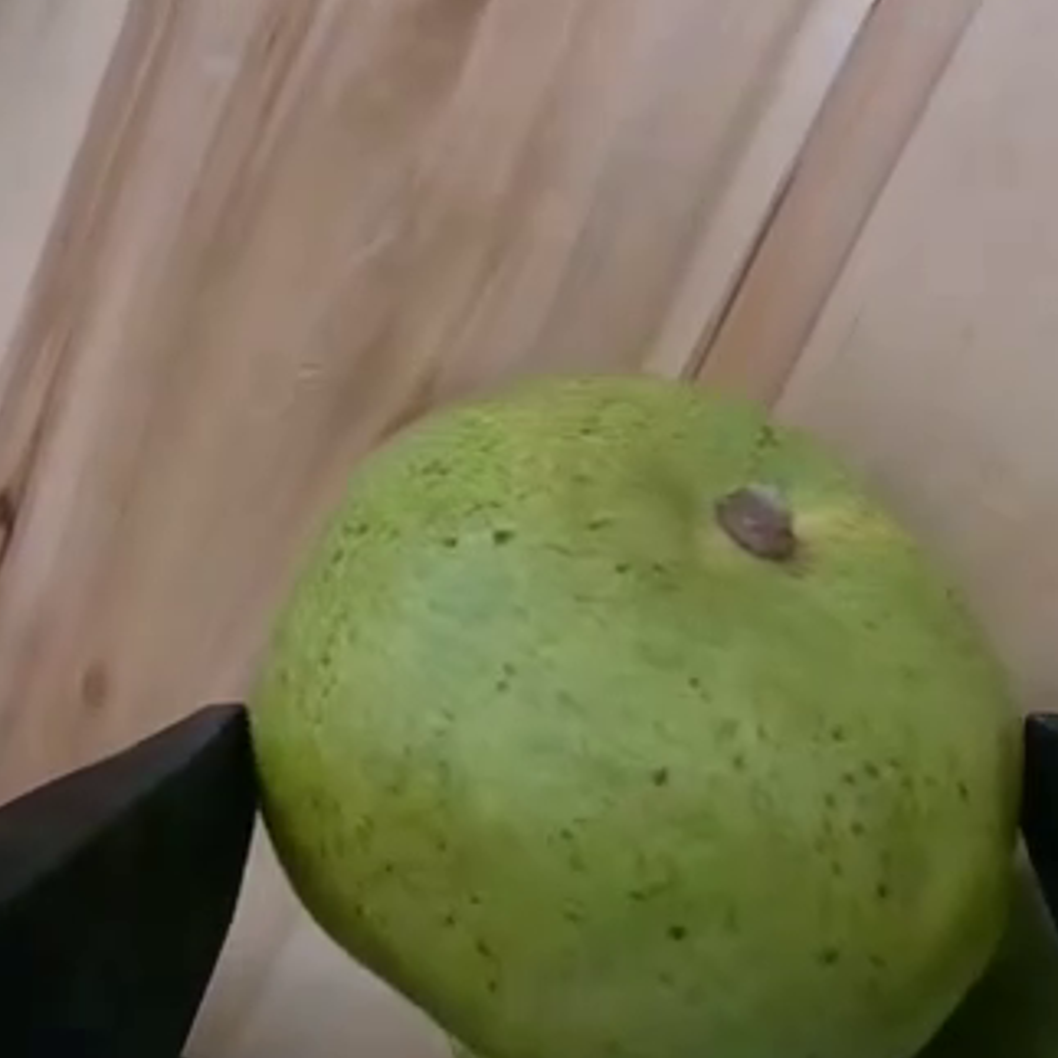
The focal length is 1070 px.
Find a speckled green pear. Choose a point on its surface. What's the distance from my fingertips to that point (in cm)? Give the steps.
Where the fingertips would meet: at (662, 764), depth ≈ 11.0 cm
Speckled green pear: at (623, 702), depth ≈ 8.0 cm
Ahead = object depth - fingertip depth = 8.0 - 11.0 = -3.0 cm
Right of the fingertips ≈ -0.6 cm
Down from the fingertips ≈ -1.0 cm
Total distance = √(ahead² + right² + down²) = √((-3.0)² + (-0.6)² + (-1.0)²) = 3.2 cm
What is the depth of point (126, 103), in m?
0.137
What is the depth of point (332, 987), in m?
0.165
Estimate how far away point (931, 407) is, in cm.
13.9
